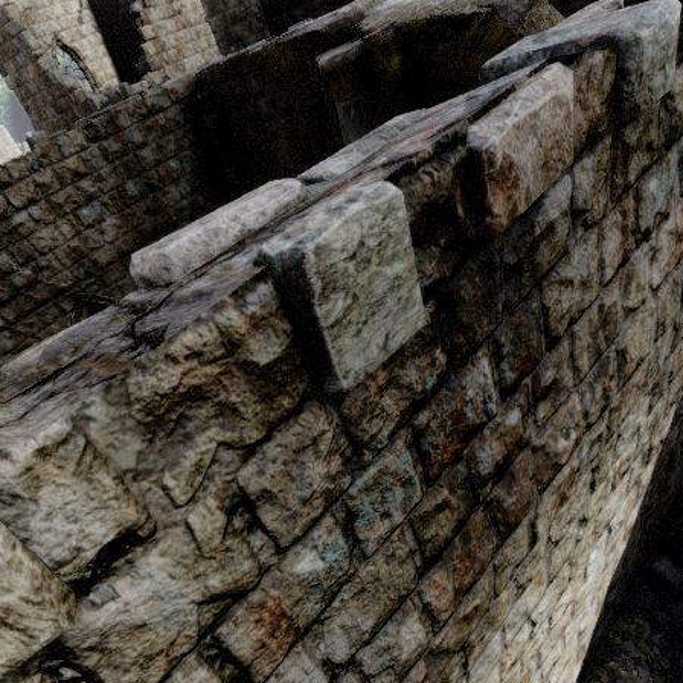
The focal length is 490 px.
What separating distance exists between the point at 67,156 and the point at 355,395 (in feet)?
32.4

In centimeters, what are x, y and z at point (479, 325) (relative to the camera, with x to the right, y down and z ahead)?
(54, -5, 204)

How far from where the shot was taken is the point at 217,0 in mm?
12507

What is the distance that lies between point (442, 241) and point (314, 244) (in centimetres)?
64

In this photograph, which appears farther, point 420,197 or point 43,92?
point 43,92

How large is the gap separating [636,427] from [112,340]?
13.5ft

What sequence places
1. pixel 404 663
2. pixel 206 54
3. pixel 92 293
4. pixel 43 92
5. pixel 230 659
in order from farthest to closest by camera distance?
pixel 206 54 → pixel 43 92 → pixel 92 293 → pixel 404 663 → pixel 230 659

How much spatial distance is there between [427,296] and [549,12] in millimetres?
6487

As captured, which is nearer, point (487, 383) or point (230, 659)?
point (230, 659)

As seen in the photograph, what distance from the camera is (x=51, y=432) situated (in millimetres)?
922

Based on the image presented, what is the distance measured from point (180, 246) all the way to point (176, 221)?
10164 millimetres

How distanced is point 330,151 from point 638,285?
7220 millimetres

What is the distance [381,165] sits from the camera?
169cm

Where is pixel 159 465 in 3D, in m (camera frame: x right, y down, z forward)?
(-0.44, 0.30, 1.11)

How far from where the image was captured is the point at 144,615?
1144 millimetres

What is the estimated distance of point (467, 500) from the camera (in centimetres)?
228

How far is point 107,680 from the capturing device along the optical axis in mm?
1099

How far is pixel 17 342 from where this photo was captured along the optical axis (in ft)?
29.6

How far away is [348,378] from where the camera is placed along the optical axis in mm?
1393

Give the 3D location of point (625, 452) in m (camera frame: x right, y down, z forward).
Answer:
(2.23, 0.90, 4.04)

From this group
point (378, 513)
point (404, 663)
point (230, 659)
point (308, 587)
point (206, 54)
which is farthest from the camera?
point (206, 54)

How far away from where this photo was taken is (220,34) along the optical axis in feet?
42.3

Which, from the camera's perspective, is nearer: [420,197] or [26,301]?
[420,197]
